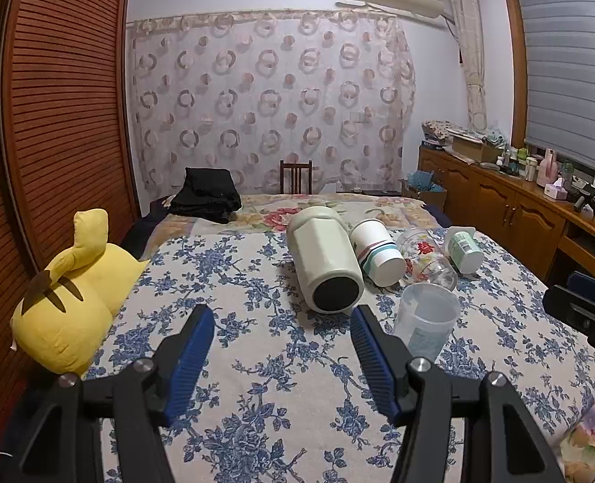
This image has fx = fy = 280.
### In this image, which is closer: the surface at [280, 378] or the surface at [231, 222]?
The surface at [280, 378].

### Quick one: the surface at [500, 189] nearer the lens than the surface at [262, 108]?
Yes.

### In three-dimensional space, how far apart are the surface at [239, 177] and the surface at [280, 378]? Use meters.
2.0 m.

### Check whether the surface at [277, 173] lies at a greater depth than the surface at [513, 181].
Yes.

### From this vantage point, how far off is the surface at [239, 177]? Use meters.
2.1 m.

### In the actual world, the surface at [262, 108] is how far from the surface at [277, 173]? Use meters.
0.5 m.

